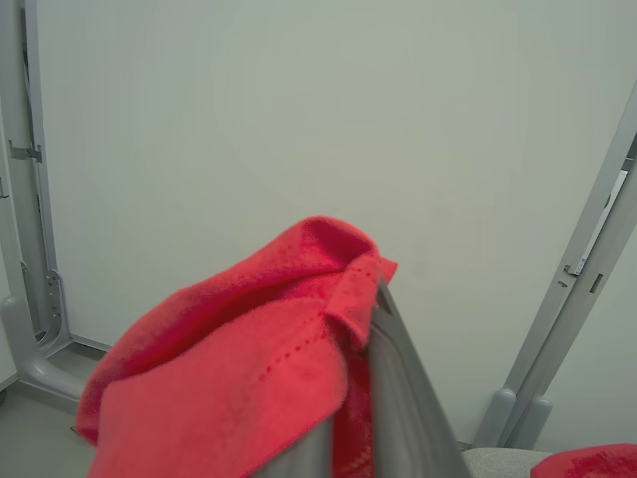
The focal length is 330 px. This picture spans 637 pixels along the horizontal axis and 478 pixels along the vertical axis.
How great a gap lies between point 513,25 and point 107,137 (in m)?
0.68

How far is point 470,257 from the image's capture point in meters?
0.53

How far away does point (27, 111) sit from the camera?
0.60 meters

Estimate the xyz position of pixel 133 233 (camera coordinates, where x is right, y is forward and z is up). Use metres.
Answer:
(-0.363, 0.657, 0.011)

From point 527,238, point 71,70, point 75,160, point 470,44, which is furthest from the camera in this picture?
point 75,160

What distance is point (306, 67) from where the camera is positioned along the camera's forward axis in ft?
1.58

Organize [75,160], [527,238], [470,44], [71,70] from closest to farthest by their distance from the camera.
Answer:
[470,44]
[527,238]
[71,70]
[75,160]

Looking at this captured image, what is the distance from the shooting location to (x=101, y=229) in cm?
67.0

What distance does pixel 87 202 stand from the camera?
65.7cm

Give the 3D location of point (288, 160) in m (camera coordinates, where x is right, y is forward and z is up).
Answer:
(-0.048, 0.543, 0.129)

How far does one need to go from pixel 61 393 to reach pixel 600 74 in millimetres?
1048

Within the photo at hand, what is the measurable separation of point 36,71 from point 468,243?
2.646 feet

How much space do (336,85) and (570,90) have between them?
0.33 metres

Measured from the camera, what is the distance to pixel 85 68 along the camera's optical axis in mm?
558

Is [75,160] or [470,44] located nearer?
[470,44]

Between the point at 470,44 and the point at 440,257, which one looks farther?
the point at 440,257

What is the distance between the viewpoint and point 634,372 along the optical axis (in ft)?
1.72

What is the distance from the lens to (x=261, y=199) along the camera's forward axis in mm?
578

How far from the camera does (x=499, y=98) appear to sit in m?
0.45

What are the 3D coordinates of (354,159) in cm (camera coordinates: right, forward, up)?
(5.9, 51.9, 12.7)

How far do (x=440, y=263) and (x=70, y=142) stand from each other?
70.9 centimetres

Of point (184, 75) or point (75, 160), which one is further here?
point (75, 160)

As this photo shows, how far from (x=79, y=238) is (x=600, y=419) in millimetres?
1088
